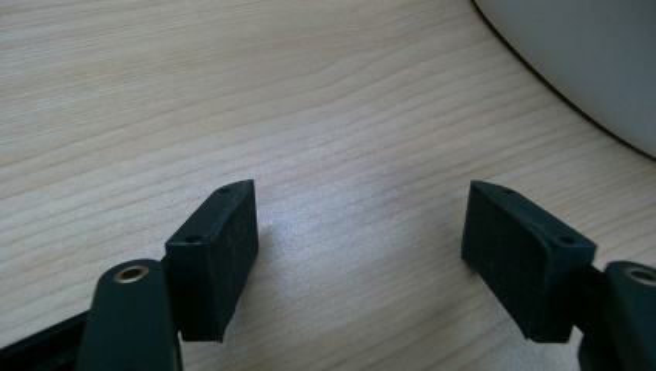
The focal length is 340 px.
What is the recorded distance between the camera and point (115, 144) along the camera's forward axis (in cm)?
12.5

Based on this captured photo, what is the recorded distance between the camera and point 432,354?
9.1 centimetres

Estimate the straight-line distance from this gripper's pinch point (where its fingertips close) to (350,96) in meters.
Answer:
0.05

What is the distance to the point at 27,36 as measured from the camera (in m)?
0.16

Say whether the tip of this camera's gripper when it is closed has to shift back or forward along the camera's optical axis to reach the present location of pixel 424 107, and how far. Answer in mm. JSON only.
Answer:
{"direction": "forward", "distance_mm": 21}

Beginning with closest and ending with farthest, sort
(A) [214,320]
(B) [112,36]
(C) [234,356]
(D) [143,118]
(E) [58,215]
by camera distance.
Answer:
(A) [214,320] < (C) [234,356] < (E) [58,215] < (D) [143,118] < (B) [112,36]

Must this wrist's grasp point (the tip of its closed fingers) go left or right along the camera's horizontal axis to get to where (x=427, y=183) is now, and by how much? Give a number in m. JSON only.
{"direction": "right", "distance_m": 0.025}

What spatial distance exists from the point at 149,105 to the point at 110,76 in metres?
0.03

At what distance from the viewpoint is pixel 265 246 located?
10.6cm

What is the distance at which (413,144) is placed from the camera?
12.6 cm

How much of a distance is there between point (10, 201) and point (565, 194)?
191mm

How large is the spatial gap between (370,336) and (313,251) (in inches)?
1.17

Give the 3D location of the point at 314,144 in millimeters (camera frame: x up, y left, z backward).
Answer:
(16, 5, -126)

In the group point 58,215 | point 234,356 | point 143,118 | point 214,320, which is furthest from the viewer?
point 143,118

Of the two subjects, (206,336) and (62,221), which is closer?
(206,336)

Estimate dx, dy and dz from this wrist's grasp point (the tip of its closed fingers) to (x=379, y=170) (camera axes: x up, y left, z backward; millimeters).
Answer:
(13, -9, -7)

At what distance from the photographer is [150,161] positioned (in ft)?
0.40

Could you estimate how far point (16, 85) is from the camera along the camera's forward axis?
0.14m

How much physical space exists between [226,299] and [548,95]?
0.15m

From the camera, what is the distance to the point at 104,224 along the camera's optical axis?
10.9cm

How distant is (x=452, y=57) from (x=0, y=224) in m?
0.18

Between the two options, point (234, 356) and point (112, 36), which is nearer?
point (234, 356)

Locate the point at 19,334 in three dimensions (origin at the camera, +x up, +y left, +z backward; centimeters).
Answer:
(-4.1, 8.6, -9.3)

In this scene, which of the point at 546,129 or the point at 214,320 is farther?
the point at 546,129

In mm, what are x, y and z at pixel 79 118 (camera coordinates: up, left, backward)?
(27, 98, -132)

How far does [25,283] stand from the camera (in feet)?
0.33
